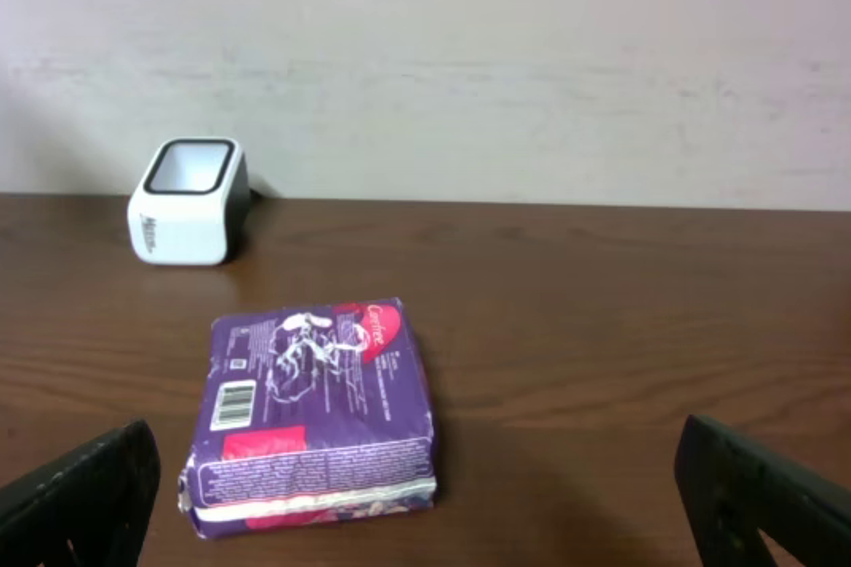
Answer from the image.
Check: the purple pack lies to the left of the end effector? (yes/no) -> yes
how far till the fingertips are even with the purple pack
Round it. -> approximately 0.10 m
